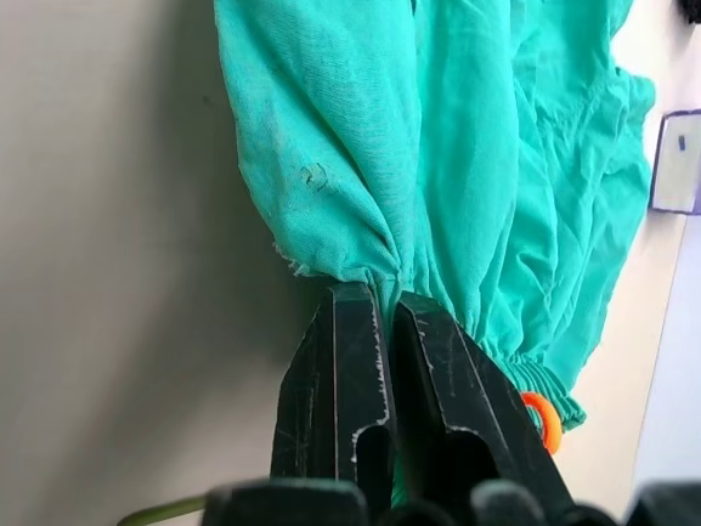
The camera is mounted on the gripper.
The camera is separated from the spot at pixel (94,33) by 10.6 cm.
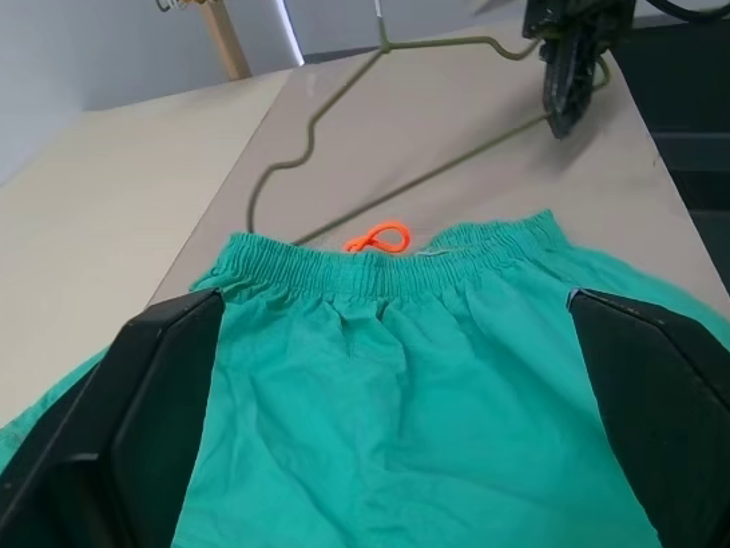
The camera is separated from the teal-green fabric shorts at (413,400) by 26.3 cm.
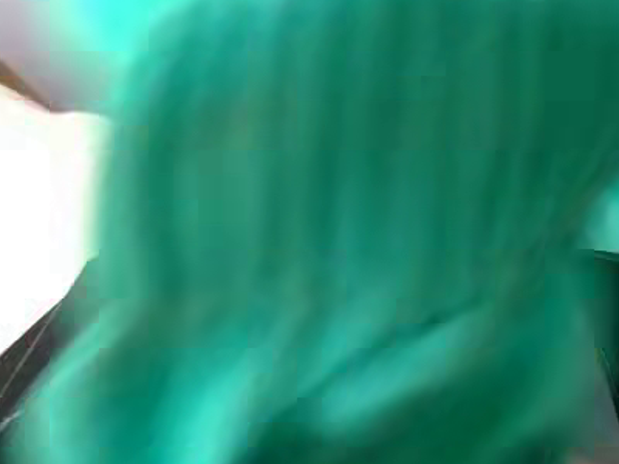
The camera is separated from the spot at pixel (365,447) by 6.9 cm.
